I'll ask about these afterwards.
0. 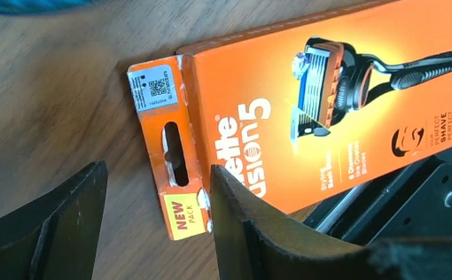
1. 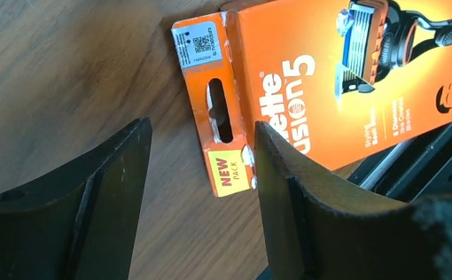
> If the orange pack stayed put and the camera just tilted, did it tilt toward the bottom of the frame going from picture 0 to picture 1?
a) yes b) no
a
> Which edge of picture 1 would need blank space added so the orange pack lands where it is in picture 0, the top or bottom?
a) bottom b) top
b
